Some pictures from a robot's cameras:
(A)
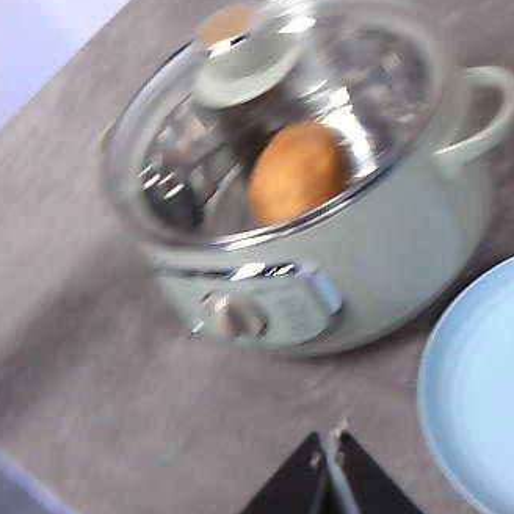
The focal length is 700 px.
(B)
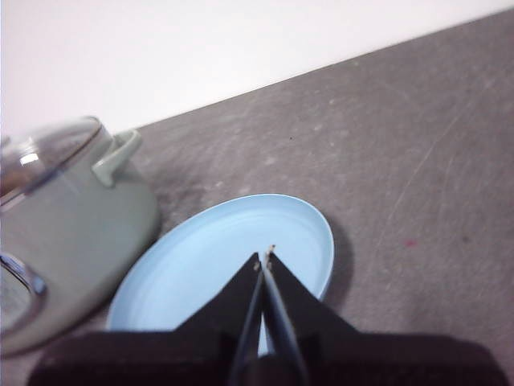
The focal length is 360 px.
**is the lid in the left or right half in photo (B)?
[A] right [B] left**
B

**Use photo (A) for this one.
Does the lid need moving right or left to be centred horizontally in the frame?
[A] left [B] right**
A

